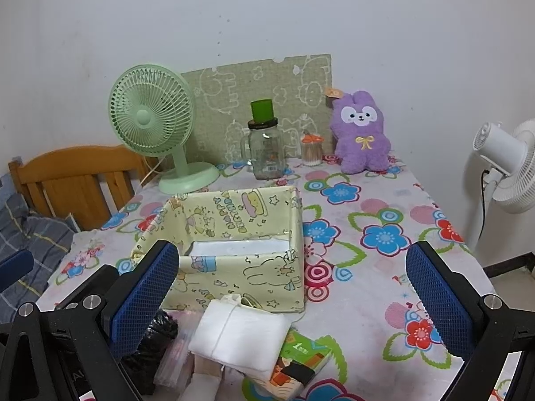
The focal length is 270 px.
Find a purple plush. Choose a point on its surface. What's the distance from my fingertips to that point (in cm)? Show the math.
Where the fingertips would meet: at (294, 240), depth ≈ 12.9 cm
Purple plush: at (357, 120), depth ≈ 64.0 cm
Ahead = object depth − fingertip depth = 64.0 − 12.9 = 51.1 cm
Right of the fingertips ≈ 15.5 cm
Down from the fingertips ≈ -14.4 cm
Distance = √(ahead² + right² + down²) = √(51.1² + 15.5² + (-14.4)²) = 55.3 cm
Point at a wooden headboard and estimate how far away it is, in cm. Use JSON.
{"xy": [64, 176], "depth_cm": 80.3}
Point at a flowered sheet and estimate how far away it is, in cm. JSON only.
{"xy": [391, 368], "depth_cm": 20.1}
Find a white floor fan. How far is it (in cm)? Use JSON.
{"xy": [524, 158], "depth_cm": 54.5}
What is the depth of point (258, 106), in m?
0.608
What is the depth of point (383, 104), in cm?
72.4
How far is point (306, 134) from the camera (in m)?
0.689
